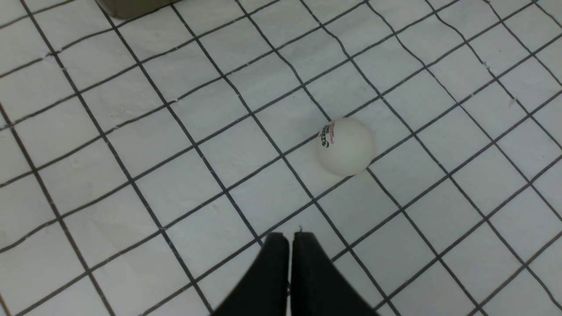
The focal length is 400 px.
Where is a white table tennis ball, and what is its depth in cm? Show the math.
Position in the image: (346, 137)
Endpoints: (316, 149), (374, 144)
Size in the image = √((374 − 316)² + (149 − 144)²) = 58 px
Actual size ≈ 3.8 cm
Distance from the camera = focal length × actual size ÷ size in the image = 400 × 3.8 ÷ 58 = 26.2 cm
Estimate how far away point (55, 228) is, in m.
0.250
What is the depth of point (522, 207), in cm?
29.5
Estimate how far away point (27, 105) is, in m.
0.279
